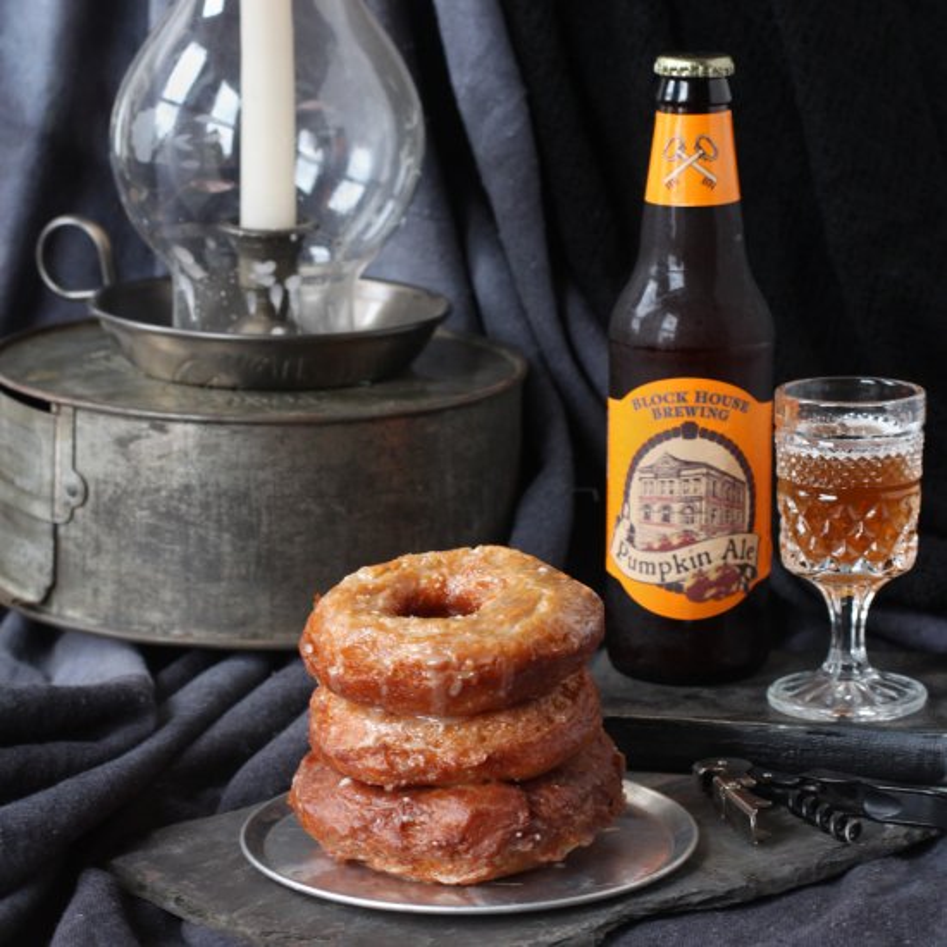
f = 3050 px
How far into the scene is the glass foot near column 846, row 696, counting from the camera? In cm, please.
Depth: 111.6 centimetres.
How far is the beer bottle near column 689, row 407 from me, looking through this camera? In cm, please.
111.4 centimetres or so.
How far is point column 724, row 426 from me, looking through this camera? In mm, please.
Roughly 1115 millimetres from the viewpoint.
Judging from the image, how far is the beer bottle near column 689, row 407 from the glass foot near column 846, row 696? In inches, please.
approx 4.7 inches
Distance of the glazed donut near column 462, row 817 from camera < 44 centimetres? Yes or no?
No.
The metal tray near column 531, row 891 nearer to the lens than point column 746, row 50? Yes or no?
Yes.
